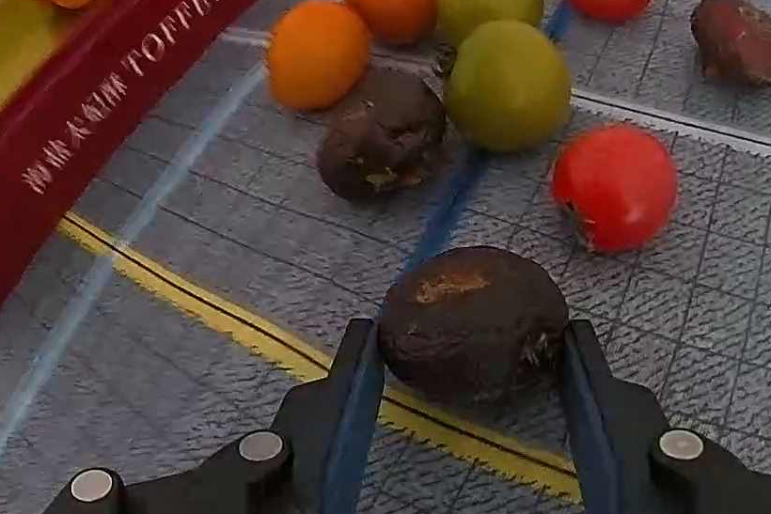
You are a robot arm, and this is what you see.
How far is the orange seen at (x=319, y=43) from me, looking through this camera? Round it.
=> roughly 18cm
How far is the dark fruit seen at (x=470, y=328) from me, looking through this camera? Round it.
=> roughly 11cm
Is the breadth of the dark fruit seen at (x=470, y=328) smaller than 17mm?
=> no
